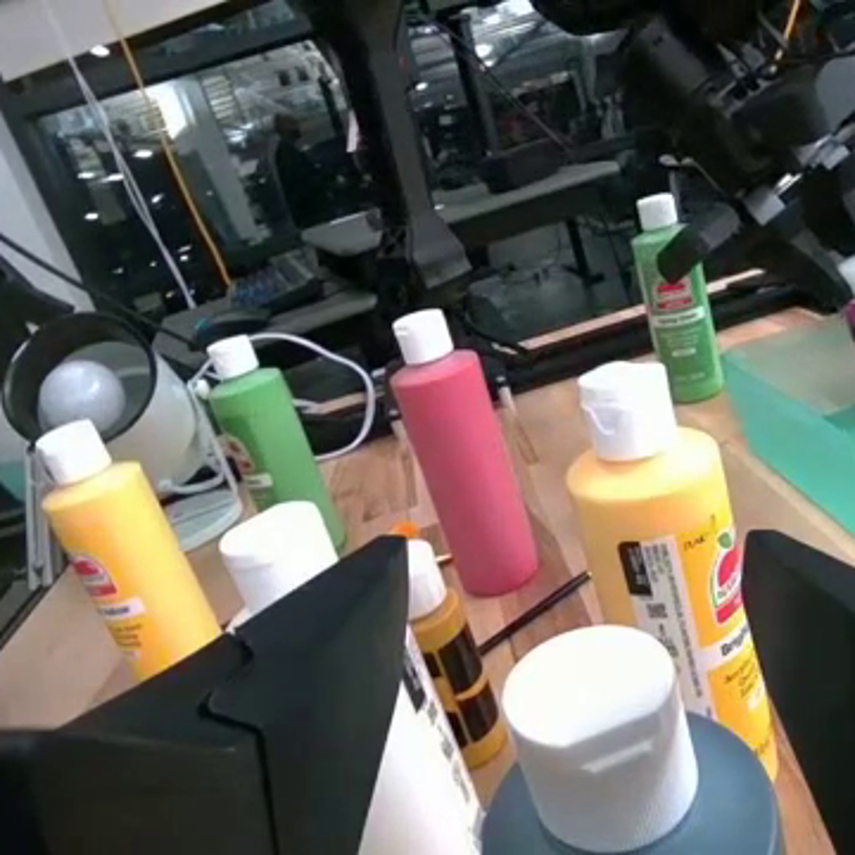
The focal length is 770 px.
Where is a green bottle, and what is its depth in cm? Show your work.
Location: (682, 331)
Edge pixels: (652, 198), (700, 399)
Span in pixels = √((700 - 652)² + (399 - 198)²) = 207 px
Actual span ≈ 16.1 cm
Depth = focal length × actual span / span in pixels = 770 × 16.1 / 207 = 59.9 cm
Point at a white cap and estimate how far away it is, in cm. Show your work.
Location: (592, 708)
Edge pixels: (519, 760), (684, 721)
Span in pixels = √((684 - 519)² + (760 - 721)²) = 170 px
Actual span ≈ 2.6 cm
Depth = focal length × actual span / span in pixels = 770 × 2.6 / 170 = 11.8 cm
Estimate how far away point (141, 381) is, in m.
0.588
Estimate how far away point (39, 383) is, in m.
0.571
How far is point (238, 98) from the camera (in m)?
3.668
